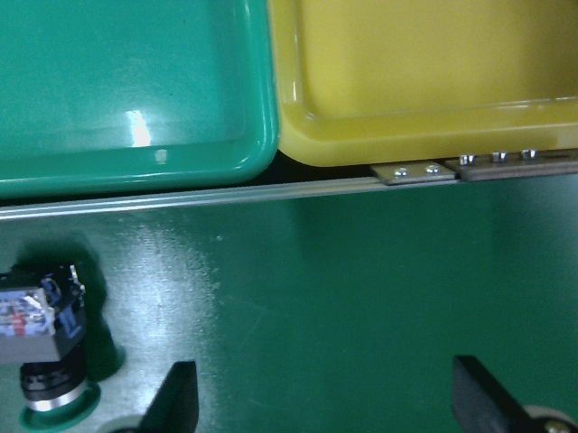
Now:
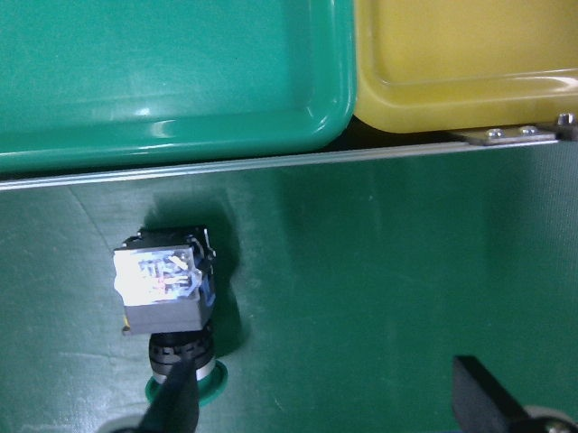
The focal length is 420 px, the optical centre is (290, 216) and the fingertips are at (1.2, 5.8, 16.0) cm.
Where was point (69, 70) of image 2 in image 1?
[16, 103]
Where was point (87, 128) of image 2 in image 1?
[35, 159]
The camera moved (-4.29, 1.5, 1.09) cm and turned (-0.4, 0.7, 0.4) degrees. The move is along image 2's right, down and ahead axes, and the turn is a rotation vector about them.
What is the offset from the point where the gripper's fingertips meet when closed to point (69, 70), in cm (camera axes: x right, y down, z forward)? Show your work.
In image 1: (16, 103)
Lens distortion: small
With the camera's turn undone = (16, 103) rotated by (0.4, -0.7, -0.4) degrees = (7, 101)
Shift in x = 7 - 69 = -62 px
Pixels from centre = 7 - 290 = -283 px
Depth = (focal length · move right - pixels from centre · move ahead) / shift = (420 · (-4.29) - (-283) · 1.09) / (-62) = (-1801.8 - (-308.47)) / (-62) = -1493.33 / (-62) = 24.1 cm
Right of the camera = (x - centre x) · depth / focal length = (69 - 290) · 24.1 / 420 = -12.7 cm
Down from the camera = (y - centre y) · depth / focal length = (70 - 216) · 24.1 / 420 = -8.4 cm
From the fingertips = (right, down, depth) - fingertips = (-12.7, -8.4, 24.1) - (1.2, 5.8, 16.0) = (-13.9, -14.2, 8.1) cm
Between the fingers? no
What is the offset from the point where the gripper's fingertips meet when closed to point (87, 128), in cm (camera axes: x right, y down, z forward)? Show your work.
In image 1: (35, 159)
Lens distortion: small
With the camera's turn undone = (35, 159) rotated by (0.4, -0.7, -0.4) degrees = (27, 157)
Shift in x = 27 - 87 = -60 px
Pixels from centre = 27 - 290 = -263 px
Depth = (focal length · move right - pixels from centre · move ahead) / shift = (420 · (-4.29) - (-263) · 1.09) / (-60) = (-1801.8 - (-286.67)) / (-60) = -1515.13 / (-60) = 25.3 cm
Right of the camera = (x - centre x) · depth / focal length = (87 - 290) · 25.3 / 420 = -12.2 cm
Down from the camera = (y - centre y) · depth / focal length = (128 - 216) · 25.3 / 420 = -5.3 cm
From the fingertips = (right, down, depth) - fingertips = (-12.2, -5.3, 25.3) - (1.2, 5.8, 16.0) = (-13.4, -11.1, 9.3) cm
Between the fingers? no
